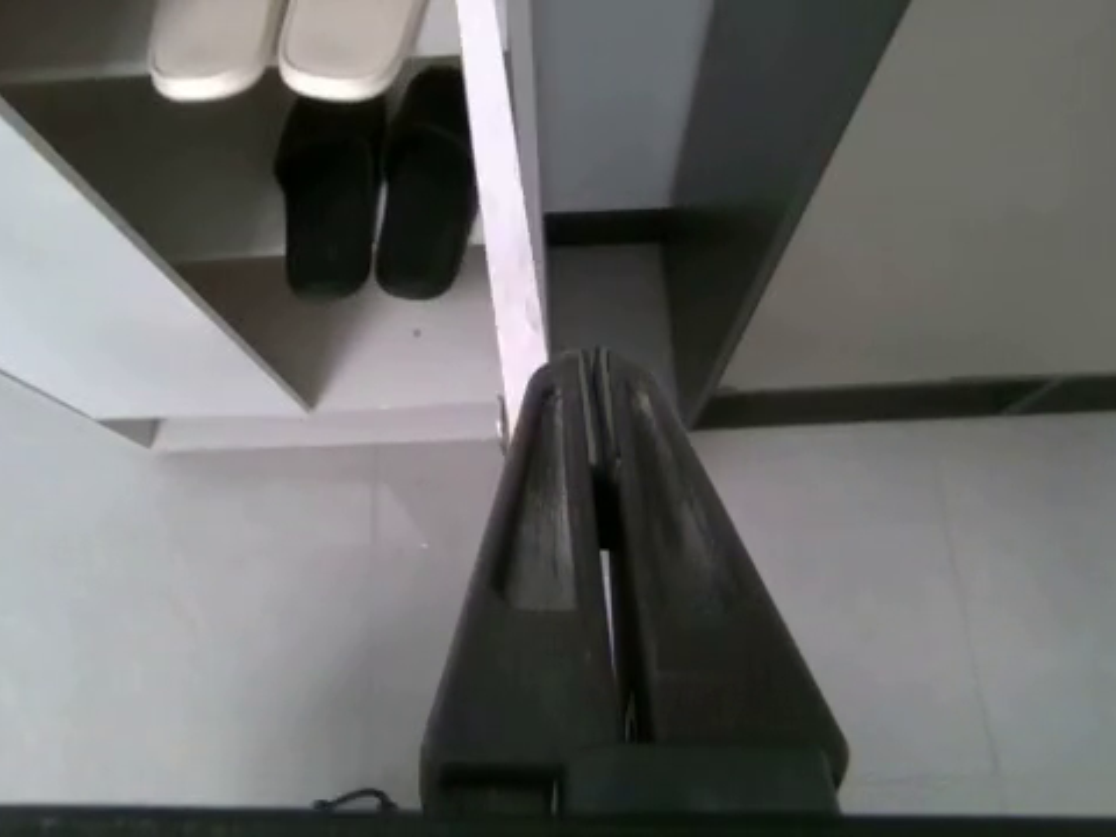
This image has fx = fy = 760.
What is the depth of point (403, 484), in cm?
107.8
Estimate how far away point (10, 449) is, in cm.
111.2
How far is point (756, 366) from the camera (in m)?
0.839
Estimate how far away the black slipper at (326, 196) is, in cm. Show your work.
Physical size: about 8.4 cm
Edge pixels: (284, 193), (375, 200)
Apparent size = sqrt((375 - 284)^2 + (200 - 193)^2) = 91 px
Distance = focal length * physical size / apparent size = 760 * 8.4 / 91 = 70.2 cm
